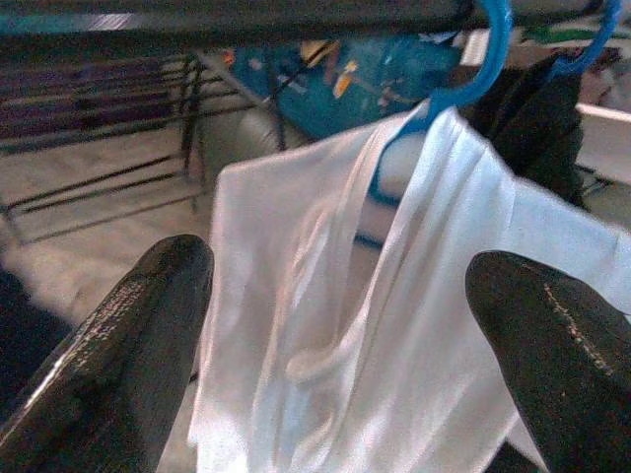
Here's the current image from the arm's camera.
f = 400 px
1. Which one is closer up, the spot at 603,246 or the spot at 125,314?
the spot at 125,314
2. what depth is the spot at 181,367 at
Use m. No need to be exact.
0.08m
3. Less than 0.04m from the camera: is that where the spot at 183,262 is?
no
